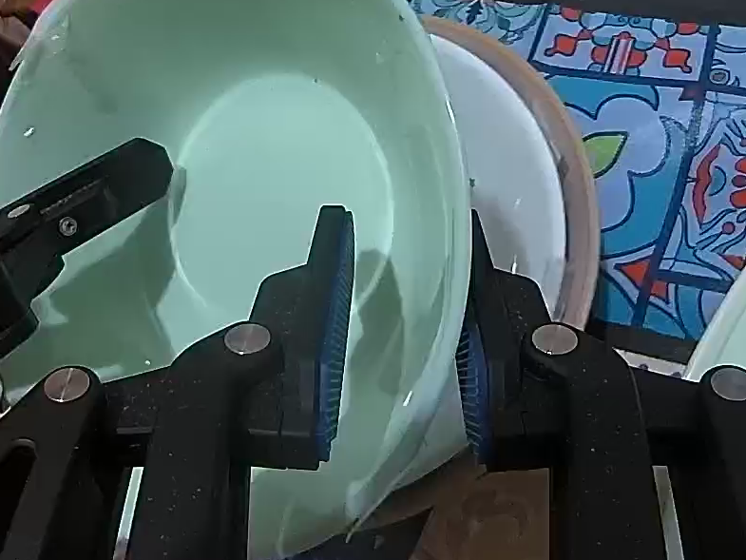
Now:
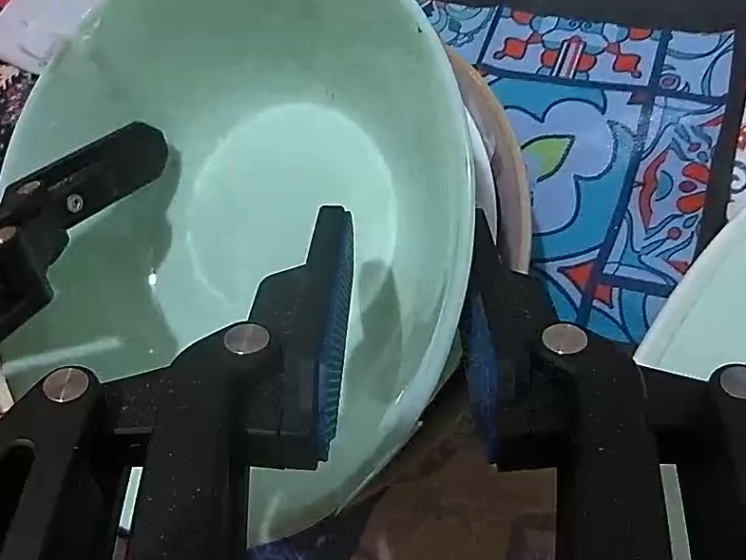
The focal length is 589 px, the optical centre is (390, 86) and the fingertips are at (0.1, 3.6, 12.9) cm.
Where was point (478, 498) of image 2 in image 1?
[527, 496]
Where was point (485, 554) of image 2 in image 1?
[541, 552]
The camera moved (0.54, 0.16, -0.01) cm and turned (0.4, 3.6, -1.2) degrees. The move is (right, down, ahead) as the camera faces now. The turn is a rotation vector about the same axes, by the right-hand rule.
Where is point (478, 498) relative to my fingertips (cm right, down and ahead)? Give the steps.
Match in image 1: (527, 496)
Lens distortion: too large to triangulate
Depth by eye ≈ 12.6 cm
Right of the camera ≈ 2.3 cm
Down from the camera ≈ 10.8 cm
Offset = (right, down, depth) - fingertips = (2.3, 10.8, 12.6) - (0.1, 3.6, 12.9) = (2.2, 7.2, -0.3) cm
Is that point where the fingertips would close? no
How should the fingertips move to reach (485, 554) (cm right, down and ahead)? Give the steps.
Match in image 1: (541, 552)
Lens distortion: too large to triangulate
Depth by eye ≈ 11.3 cm
Right of the camera ≈ 2.4 cm
Down from the camera ≈ 11.9 cm
Offset = (right, down, depth) - fingertips = (2.4, 11.9, 11.3) - (0.1, 3.6, 12.9) = (2.3, 8.3, -1.6) cm
Is that point where the fingertips would close? no
